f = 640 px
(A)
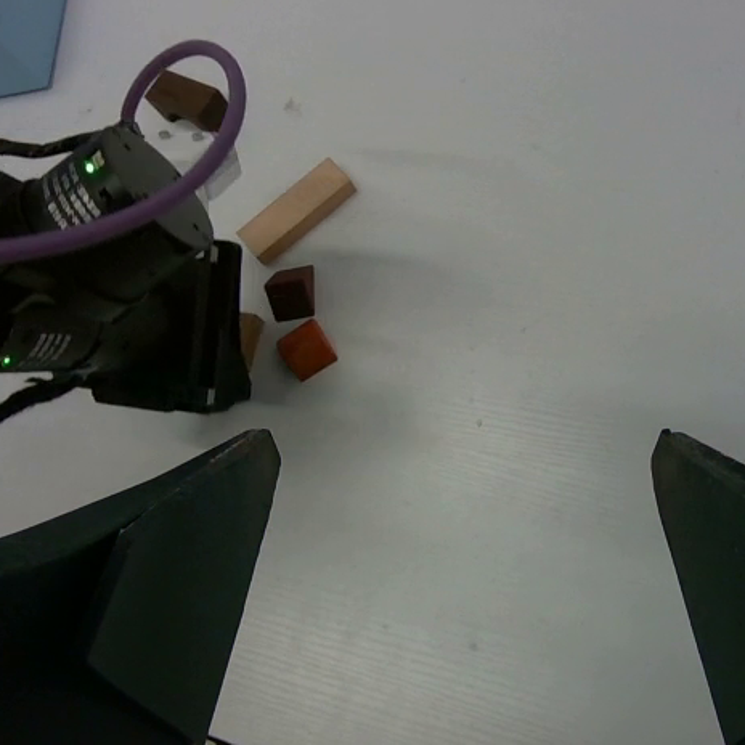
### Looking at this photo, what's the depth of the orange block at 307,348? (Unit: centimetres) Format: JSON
{"value_cm": 42.2}

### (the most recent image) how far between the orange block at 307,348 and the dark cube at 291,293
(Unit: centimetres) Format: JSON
{"value_cm": 4.4}

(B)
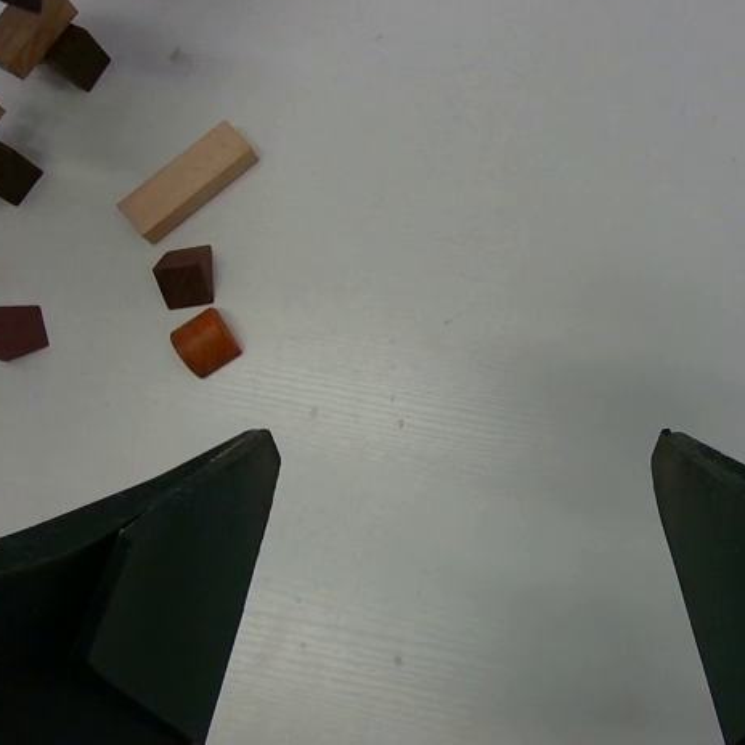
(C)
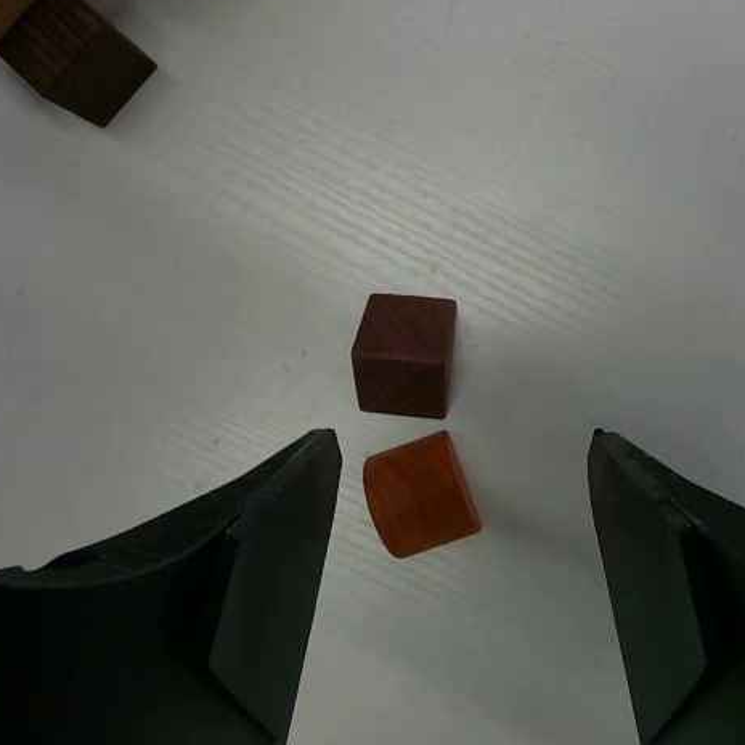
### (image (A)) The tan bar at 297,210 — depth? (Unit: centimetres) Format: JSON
{"value_cm": 45.6}

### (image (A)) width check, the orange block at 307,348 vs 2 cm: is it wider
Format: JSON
{"value": true}

